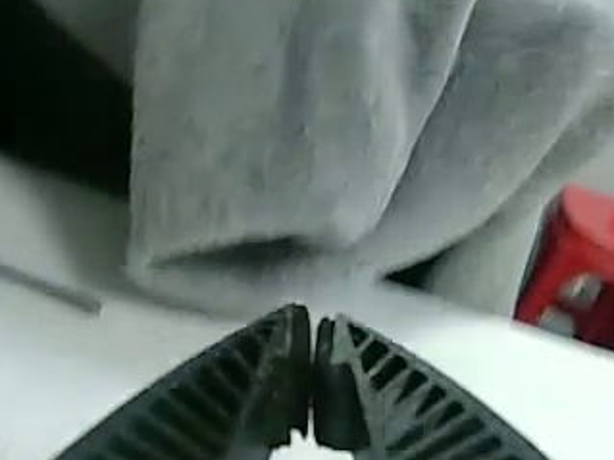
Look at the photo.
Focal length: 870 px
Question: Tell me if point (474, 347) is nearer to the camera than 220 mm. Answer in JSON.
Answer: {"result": false}

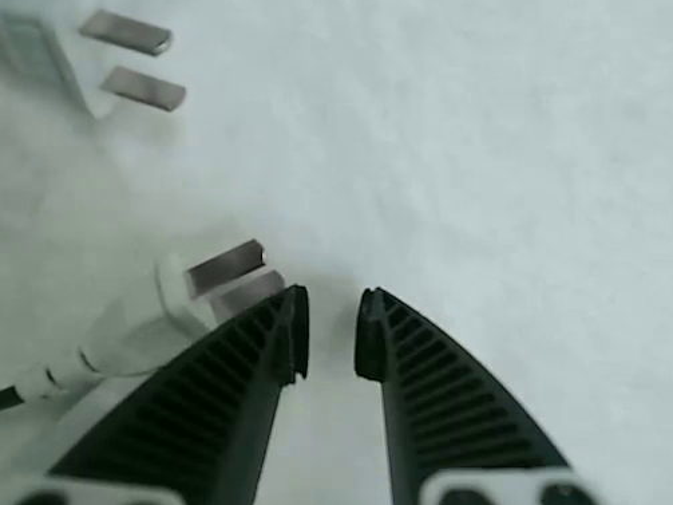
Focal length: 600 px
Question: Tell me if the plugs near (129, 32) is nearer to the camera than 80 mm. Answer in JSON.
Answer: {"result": false}

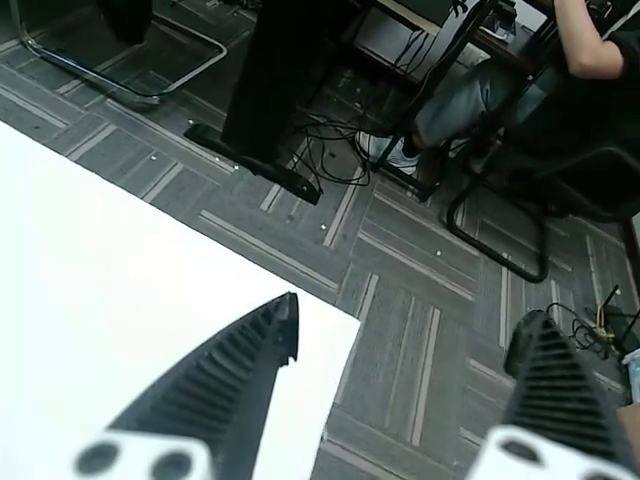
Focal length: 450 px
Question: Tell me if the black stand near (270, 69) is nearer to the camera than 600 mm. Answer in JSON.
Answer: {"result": false}

